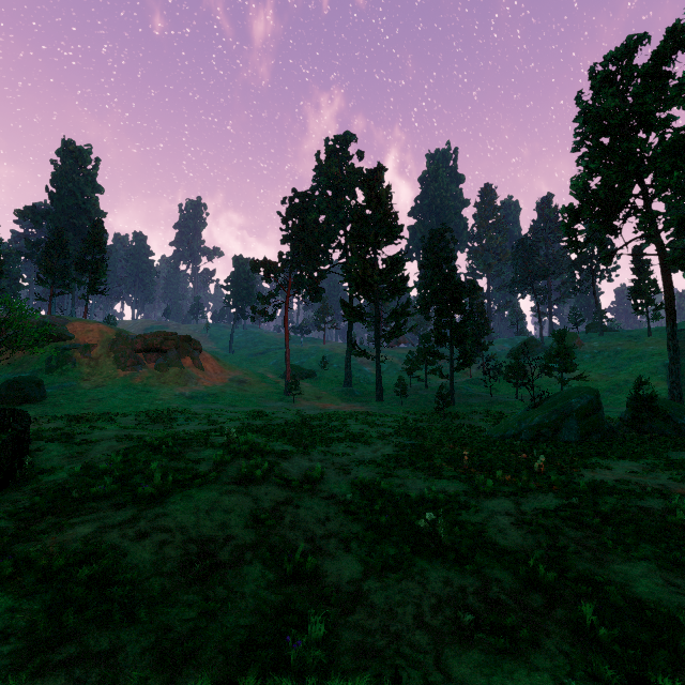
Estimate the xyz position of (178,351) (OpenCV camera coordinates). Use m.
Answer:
(-25.24, 1.40, 52.62)

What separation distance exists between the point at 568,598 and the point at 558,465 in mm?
10376

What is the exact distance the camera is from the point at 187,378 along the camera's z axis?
4759 cm

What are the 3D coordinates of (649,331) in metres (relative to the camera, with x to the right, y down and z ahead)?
(53.19, -1.95, 59.41)

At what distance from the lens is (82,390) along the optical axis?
1548 inches

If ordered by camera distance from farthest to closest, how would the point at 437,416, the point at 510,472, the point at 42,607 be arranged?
the point at 437,416, the point at 510,472, the point at 42,607

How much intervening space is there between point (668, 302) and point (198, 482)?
1293 inches

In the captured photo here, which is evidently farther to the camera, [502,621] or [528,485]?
[528,485]

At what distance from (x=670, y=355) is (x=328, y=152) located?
52289 mm

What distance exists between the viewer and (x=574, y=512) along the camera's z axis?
9180 mm

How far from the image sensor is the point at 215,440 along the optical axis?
1330cm

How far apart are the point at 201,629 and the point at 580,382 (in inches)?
2230

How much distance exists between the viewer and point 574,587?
5.77m

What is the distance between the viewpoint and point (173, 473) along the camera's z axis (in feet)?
28.5

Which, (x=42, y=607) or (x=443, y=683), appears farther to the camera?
(x=42, y=607)

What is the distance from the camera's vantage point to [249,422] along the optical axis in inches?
1169

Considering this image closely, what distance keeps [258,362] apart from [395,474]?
215ft

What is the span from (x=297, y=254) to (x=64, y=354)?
1320 inches

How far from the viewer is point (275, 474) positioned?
10.1m

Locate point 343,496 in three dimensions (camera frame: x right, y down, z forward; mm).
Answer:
(16, 4614, 10289)

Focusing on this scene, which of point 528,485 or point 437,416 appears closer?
point 528,485

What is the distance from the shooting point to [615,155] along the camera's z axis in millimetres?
25938

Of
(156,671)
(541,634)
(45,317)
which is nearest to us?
(156,671)
